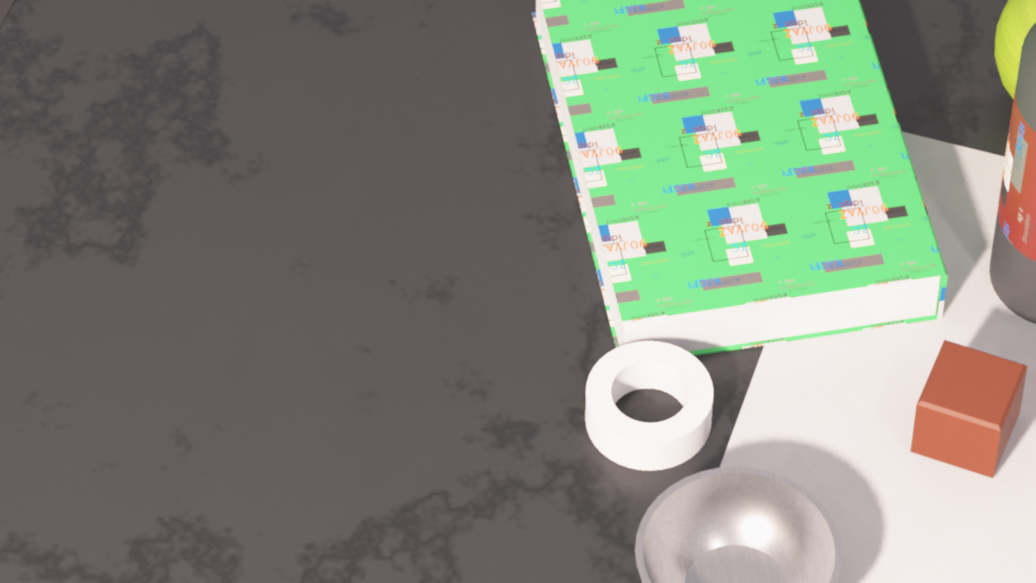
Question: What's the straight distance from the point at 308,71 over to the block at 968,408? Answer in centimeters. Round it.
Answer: 35 cm

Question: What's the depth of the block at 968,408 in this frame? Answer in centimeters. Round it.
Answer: 159 cm

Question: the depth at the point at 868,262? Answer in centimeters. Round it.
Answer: 164 cm

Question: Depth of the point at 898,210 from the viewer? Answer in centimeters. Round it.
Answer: 166 cm

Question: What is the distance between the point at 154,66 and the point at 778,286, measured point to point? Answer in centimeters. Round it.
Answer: 31 cm

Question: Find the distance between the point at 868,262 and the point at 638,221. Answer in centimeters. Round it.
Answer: 10 cm

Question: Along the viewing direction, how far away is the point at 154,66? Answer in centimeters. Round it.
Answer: 175 cm

